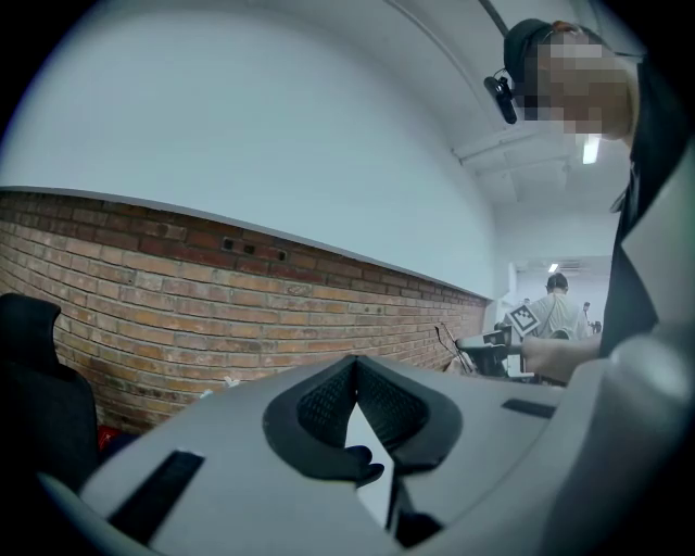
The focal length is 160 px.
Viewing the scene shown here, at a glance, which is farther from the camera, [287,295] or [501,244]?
[501,244]

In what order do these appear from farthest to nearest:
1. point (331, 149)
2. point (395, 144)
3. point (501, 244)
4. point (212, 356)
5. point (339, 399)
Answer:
point (501, 244)
point (395, 144)
point (331, 149)
point (212, 356)
point (339, 399)

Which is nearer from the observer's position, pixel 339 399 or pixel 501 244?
pixel 339 399

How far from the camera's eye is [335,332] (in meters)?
0.724

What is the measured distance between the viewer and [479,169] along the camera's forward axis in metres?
1.690

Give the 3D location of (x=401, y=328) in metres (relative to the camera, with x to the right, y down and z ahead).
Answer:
(0.325, 0.327, 0.980)

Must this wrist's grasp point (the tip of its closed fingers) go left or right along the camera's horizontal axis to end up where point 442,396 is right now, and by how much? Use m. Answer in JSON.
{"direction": "right", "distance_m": 0.032}

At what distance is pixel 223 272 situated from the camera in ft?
1.585

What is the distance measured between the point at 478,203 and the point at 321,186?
85.12 inches

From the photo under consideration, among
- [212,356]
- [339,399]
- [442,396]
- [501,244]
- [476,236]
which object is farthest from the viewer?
[501,244]

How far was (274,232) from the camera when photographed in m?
0.491

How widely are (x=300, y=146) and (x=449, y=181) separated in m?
1.255

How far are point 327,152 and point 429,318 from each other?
1239 mm

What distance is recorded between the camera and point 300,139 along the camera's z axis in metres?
0.479

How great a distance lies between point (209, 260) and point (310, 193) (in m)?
0.413

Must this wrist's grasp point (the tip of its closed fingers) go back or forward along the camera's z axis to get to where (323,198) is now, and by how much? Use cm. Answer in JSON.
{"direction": "forward", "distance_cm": 42.6}

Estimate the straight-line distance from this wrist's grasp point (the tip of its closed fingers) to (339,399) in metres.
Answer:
0.035

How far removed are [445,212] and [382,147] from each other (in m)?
0.673

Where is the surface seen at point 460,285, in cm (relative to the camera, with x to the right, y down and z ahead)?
(92.5, 6.9, 120.9)

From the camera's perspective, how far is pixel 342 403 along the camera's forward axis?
0.087 m

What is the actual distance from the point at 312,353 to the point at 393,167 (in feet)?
3.237

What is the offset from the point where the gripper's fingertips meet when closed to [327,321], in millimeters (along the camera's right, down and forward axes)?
(-106, 147, 594)

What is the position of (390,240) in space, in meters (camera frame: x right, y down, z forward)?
(0.185, -0.165, 0.720)

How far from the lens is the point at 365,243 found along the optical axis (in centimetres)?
64.0

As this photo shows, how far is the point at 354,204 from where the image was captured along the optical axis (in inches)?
24.02

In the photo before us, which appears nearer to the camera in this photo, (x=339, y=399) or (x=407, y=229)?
(x=339, y=399)

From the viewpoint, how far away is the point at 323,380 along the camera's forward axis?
0.075 meters
